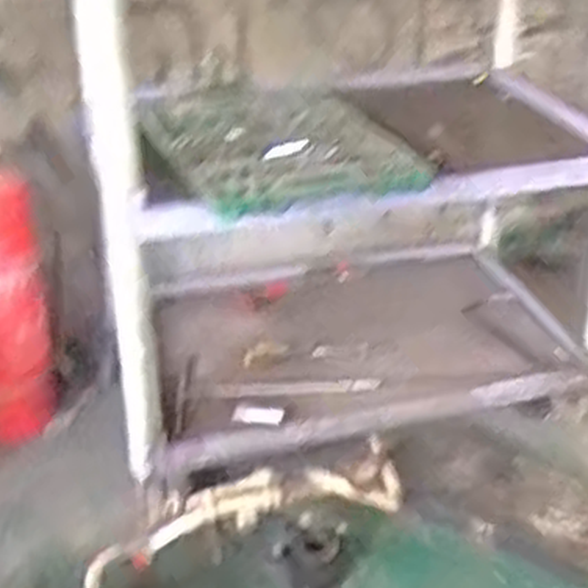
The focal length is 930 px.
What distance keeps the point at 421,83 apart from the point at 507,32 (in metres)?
0.165

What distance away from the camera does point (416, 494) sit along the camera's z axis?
1.281 m

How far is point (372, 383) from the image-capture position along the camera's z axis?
1.349m

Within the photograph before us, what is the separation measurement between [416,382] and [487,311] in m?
0.185

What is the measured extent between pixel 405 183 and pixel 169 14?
595mm

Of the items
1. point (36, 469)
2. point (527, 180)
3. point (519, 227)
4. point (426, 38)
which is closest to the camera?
point (527, 180)

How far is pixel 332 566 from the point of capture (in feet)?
3.769

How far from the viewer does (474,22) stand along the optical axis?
160.1cm

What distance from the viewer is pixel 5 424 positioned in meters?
1.540

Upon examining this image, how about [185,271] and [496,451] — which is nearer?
[496,451]

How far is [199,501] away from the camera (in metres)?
1.148

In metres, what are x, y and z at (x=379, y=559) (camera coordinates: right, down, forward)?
(0.105, 0.321, 1.153)

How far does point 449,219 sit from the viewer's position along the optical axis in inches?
65.97

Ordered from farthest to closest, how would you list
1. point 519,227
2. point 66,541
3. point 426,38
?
1. point 519,227
2. point 426,38
3. point 66,541

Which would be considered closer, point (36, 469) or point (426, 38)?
point (36, 469)

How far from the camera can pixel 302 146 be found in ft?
3.754

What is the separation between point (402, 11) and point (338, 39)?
0.120 m

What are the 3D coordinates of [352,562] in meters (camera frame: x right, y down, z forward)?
(0.072, 0.323, 1.151)

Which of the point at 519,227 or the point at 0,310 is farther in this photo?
the point at 519,227

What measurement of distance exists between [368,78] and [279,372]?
468mm

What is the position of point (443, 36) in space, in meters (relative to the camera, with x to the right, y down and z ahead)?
(0.262, -0.452, 1.603)

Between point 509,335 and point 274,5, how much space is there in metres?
0.659

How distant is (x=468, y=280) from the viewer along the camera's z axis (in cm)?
152.3
